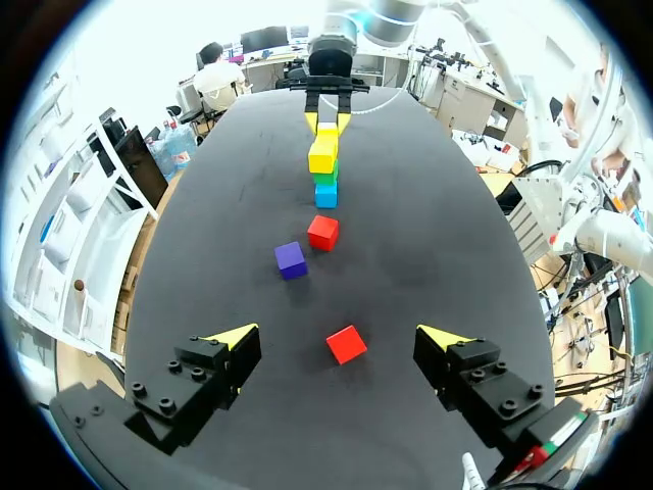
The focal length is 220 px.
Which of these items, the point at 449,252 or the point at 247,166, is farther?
the point at 247,166

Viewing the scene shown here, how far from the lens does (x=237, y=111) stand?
55.9cm

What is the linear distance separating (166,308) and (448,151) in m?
0.639

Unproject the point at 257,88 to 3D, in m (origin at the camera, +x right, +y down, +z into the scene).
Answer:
(-1.055, -2.161, 2.135)

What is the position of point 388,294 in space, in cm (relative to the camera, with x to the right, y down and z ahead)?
(6.3, 5.4, 25.1)

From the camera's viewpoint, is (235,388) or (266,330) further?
(266,330)

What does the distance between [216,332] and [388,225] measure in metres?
0.275

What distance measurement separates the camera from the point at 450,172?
0.386m

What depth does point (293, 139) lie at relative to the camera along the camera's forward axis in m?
0.434

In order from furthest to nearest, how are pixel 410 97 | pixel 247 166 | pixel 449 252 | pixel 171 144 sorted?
1. pixel 171 144
2. pixel 410 97
3. pixel 247 166
4. pixel 449 252

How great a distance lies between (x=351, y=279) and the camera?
26.2 centimetres

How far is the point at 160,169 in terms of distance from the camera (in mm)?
1416

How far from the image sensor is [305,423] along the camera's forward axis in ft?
0.560

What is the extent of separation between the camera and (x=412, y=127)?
484mm

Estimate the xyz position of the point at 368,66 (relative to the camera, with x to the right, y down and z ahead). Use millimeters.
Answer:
(435, -2459, 2088)

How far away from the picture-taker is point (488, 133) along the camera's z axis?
5.339 feet

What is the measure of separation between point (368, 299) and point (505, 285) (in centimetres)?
22.3

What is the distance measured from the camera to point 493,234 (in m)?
0.304

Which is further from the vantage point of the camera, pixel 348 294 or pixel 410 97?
pixel 410 97

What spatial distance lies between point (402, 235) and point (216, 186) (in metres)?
0.344

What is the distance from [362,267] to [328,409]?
0.576 ft

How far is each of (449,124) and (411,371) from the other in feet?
7.418

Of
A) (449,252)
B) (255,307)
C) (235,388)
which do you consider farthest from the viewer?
(449,252)
